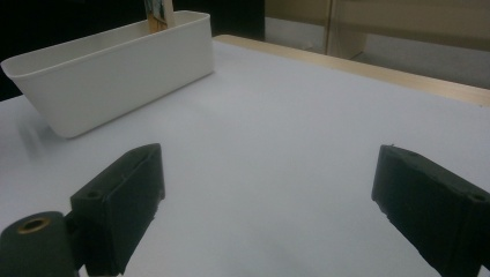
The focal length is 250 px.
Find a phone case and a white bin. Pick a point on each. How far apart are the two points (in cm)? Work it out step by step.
Phone case: at (158, 14), depth ≈ 39.4 cm
White bin: at (116, 64), depth ≈ 32.5 cm
Gap in the image plane ≈ 10.4 cm
Depth gap = 39.4 - 32.5 = 6.9 cm
Distance = √(gap in the image plane² + depth gap²) = √(10.4² + 6.9²) = 12.5 cm
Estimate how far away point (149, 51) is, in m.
0.348
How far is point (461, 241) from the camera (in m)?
0.064
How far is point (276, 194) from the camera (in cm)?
23.2
